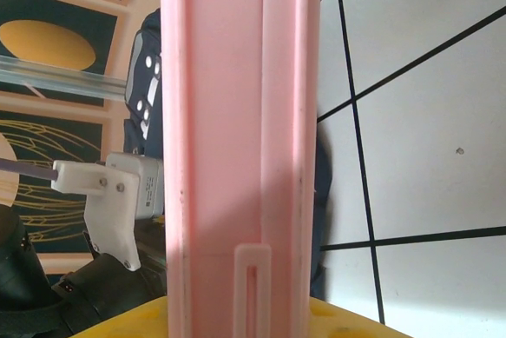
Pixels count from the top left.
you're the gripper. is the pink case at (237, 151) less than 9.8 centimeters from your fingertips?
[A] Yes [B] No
[A] Yes
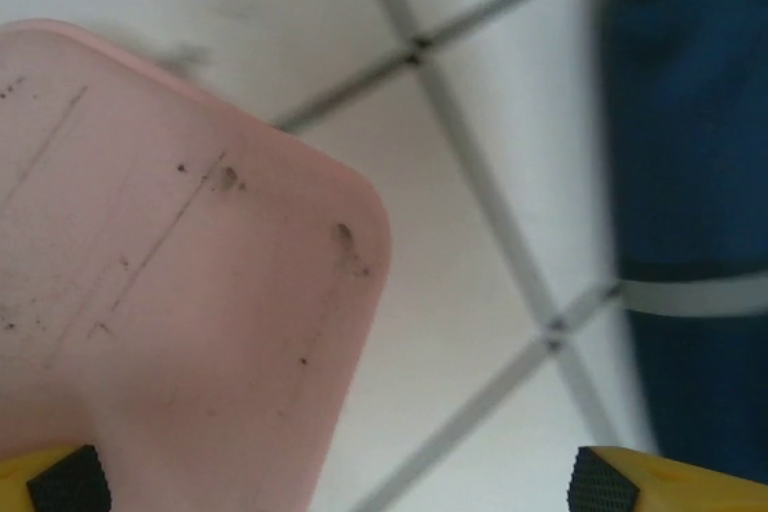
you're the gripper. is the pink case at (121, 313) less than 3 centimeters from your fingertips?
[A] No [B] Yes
[A] No
